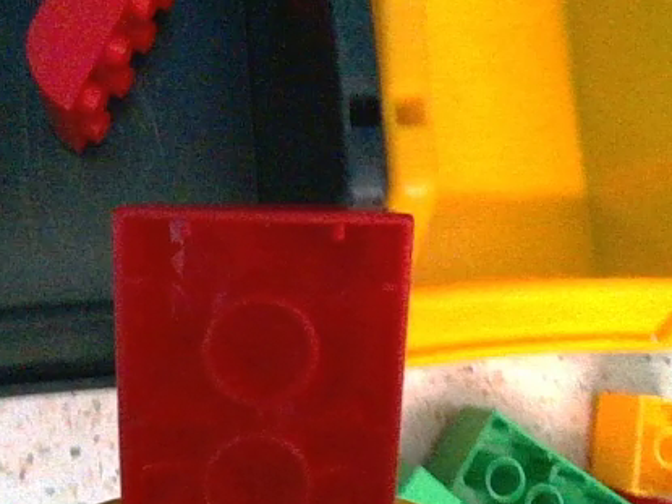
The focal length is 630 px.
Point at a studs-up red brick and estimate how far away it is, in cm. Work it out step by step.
Location: (263, 316)
Edges: (120, 450), (395, 450)
Apparent size = 395 - 120 = 275 px
Physical size ≈ 2.9 cm
Distance from the camera = focal length * physical size / apparent size = 630 * 2.9 / 275 = 6.6 cm
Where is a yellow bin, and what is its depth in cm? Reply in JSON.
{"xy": [572, 60], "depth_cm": 22.7}
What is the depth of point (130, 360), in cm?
6.3
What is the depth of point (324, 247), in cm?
6.1
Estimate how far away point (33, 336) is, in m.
0.149
